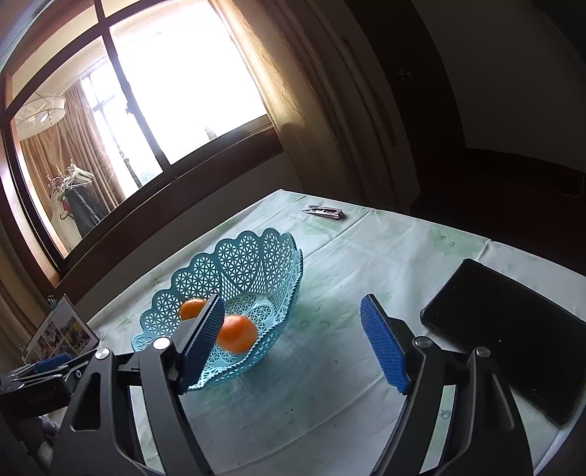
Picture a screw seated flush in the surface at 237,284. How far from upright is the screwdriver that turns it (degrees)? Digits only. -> 36
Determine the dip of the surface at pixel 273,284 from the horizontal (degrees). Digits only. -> 36
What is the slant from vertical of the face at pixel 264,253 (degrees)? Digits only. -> 37
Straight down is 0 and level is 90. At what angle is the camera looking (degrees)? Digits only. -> 63
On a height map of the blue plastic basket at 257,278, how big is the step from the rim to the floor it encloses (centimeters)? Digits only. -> 5.3
